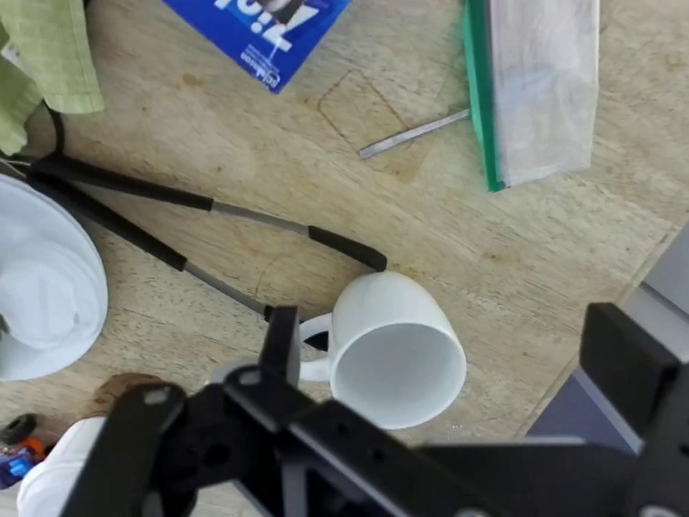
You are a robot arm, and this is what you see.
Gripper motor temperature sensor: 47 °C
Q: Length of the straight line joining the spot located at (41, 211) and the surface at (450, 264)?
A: 32.0 centimetres
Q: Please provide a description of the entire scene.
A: A light wooden surface holds a white mug lying on its side, a pair of tongs with black and metallic arms, and a round white dish at the left. A blue package, a clear item with a green edge and a green cloth lie towards the top. Parts of a black gripper extend across the bottom and right of the view.
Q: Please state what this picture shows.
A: The picture shows a cluttered wooden surface viewed from above, with a white mug, tongs, white containers and other household items near a black gripper.
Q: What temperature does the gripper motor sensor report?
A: It reports 47 °C.
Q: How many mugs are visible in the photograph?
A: There is one mug visible in the photograph.
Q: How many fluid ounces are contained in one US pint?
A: One US pint contains 16 US fluid ounces.
